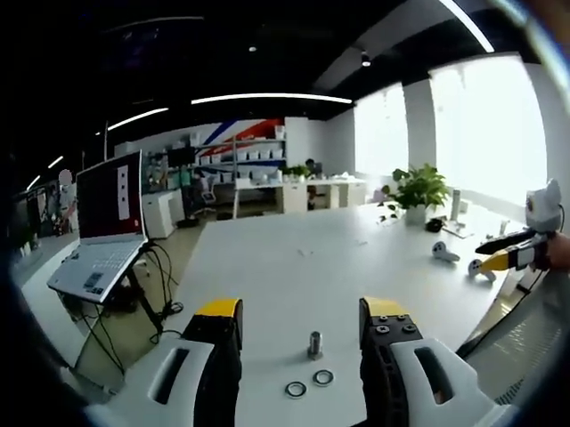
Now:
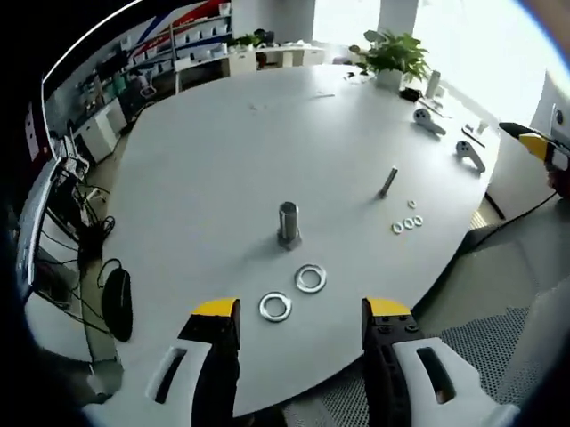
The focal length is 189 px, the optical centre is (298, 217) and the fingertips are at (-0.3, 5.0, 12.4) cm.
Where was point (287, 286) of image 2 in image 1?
[307, 380]
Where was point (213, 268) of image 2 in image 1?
[260, 361]
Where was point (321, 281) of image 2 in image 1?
[332, 380]
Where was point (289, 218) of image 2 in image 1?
[315, 340]
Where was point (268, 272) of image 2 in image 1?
[297, 370]
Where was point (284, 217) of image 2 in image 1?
[313, 340]
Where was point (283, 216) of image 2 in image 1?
[312, 339]
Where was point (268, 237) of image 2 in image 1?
[300, 351]
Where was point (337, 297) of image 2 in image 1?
[341, 391]
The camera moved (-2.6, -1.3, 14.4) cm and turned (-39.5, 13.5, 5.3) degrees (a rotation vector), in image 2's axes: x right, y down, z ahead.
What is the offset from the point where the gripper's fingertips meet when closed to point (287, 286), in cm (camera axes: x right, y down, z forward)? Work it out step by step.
Match in image 1: (307, 380)
Lens distortion: too large to triangulate
Estimated depth ~ 20.7 cm
Right of the camera ~ -1.3 cm
Down from the camera ~ 7.8 cm
Offset = (right, down, depth) - fingertips = (-1.3, 7.8, 20.7) - (-0.3, 5.0, 12.4) = (-1.0, 2.8, 8.3) cm
Would the fingertips close on that exact spot? no
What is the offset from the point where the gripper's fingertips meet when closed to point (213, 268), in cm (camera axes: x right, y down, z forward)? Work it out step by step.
Match in image 1: (260, 361)
Lens distortion: too large to triangulate
Estimated depth ~ 21.4 cm
Right of the camera ~ -10.7 cm
Down from the camera ~ 6.3 cm
Offset = (right, down, depth) - fingertips = (-10.7, 6.3, 21.4) - (-0.3, 5.0, 12.4) = (-10.4, 1.3, 9.0) cm
Would the fingertips close on that exact spot? no
